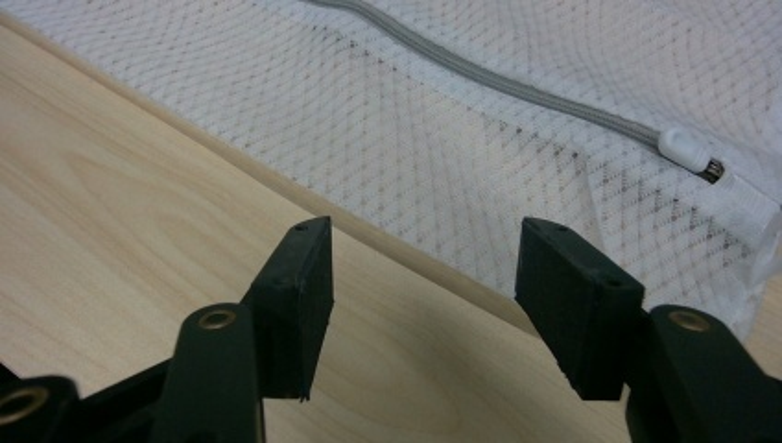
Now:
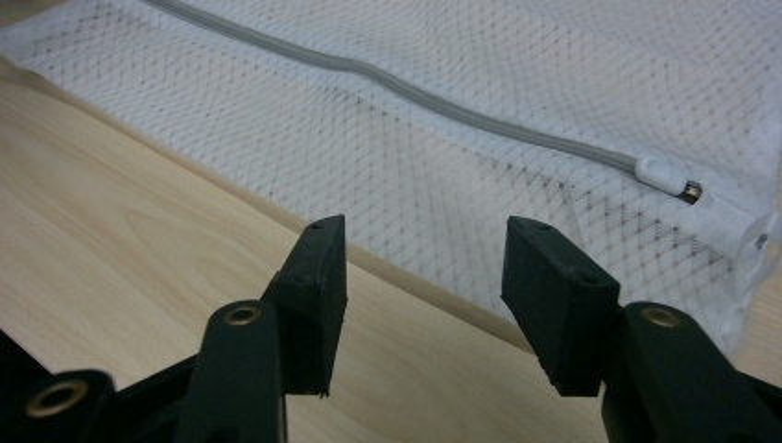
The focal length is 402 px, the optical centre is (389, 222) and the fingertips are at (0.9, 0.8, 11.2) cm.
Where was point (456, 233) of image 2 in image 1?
[458, 201]
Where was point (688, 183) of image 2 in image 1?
[711, 161]
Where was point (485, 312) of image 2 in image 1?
[487, 290]
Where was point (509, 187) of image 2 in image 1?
[517, 153]
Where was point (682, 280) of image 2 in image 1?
[697, 264]
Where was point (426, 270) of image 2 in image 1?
[426, 241]
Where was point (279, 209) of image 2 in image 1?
[257, 164]
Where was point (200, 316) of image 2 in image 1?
[161, 283]
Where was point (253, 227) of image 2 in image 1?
[226, 183]
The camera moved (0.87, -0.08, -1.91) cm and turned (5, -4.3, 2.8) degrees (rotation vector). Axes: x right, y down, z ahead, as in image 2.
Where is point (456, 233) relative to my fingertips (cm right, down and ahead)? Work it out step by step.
Match in image 1: (458, 201)
Lens distortion: small
Corrected for the turn = (458, 201) rotated by (-5, 4.3, -2.8) degrees = (489, 232)
Disparity in x = 489 - 456 = 33 px
Pixels from centre = 489 - 389 = 100 px
Depth = (focal length * move right - pixels from centre * move ahead) / disparity = (402 * 0.87 - 100 * (-1.91)) / 33 = (349.74 - (-191)) / 33 = 540.74 / 33 = 16.4 cm
Right of the camera = (x - centre x) * depth / focal length = (456 - 389) * 16.4 / 402 = 2.7 cm
Down from the camera = (y - centre y) * depth / focal length = (233 - 222) * 16.4 / 402 = 0.4 cm
From the fingertips = (right, down, depth) - fingertips = (2.7, 0.4, 16.4) - (0.9, 0.8, 11.2) = (1.8, -0.4, 5.2) cm
Would closing now pinch that exact spot? no
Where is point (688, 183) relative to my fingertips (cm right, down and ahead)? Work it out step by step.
Match in image 1: (711, 161)
Lens distortion: small
Corrected for the turn = (711, 161) rotated by (-5, 4.3, -2.8) degrees = (757, 176)
Disparity in x = 757 - 688 = 69 px
Pixels from centre = 757 - 389 = 368 px
Depth = (focal length * move right - pixels from centre * move ahead) / disparity = (402 * 0.87 - 368 * (-1.91)) / 69 = (349.74 - (-702.88)) / 69 = 1052.62 / 69 = 15.3 cm
Right of the camera ≈ 11.6 cm
Down from the camera ≈ -1.5 cm
From the fingertips = (right, down, depth) - fingertips = (11.6, -1.5, 15.3) - (0.9, 0.8, 11.2) = (10.7, -2.3, 4.1) cm
Would closing now pinch that exact spot? no
